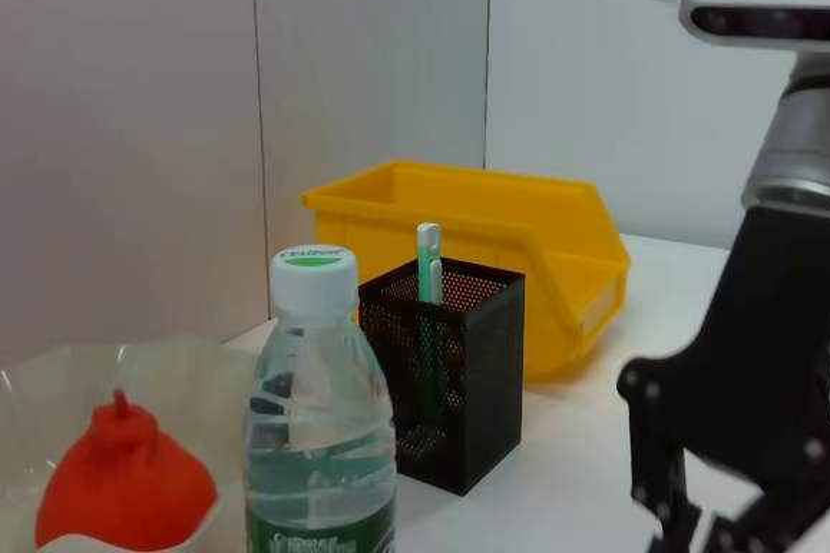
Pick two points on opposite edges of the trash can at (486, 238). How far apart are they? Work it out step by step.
Physical span ≈ 23.4 cm
Edge pixels: (371, 167), (614, 318)
Span in pixels = sqrt((614 - 371)^2 + (318 - 167)^2) = 286 px
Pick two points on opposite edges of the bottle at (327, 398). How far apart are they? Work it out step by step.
Physical span ≈ 5.2 cm
Edge pixels: (250, 398), (389, 398)
Span in pixels = 389 - 250 = 139 px
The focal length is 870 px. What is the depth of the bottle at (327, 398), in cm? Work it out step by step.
Distance from the camera = focal length * physical span / span in pixels = 870 * 5.2 / 139 = 32.5 cm
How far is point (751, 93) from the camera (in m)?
0.912
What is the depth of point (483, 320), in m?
0.475
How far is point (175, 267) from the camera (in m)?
0.624
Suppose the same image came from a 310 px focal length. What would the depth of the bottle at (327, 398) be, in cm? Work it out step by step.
Distance from the camera = focal length * physical span / span in pixels = 310 * 5.2 / 139 = 11.6 cm
